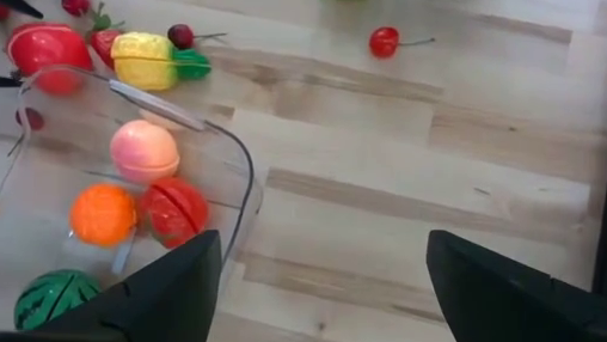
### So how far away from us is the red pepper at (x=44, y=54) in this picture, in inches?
around 12.9 inches

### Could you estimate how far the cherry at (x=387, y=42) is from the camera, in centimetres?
around 33.3 centimetres

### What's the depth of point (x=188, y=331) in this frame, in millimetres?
around 77 millimetres

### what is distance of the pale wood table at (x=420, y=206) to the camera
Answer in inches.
around 13.0 inches

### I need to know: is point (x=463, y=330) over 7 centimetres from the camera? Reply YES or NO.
YES

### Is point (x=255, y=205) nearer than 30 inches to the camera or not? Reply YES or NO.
YES

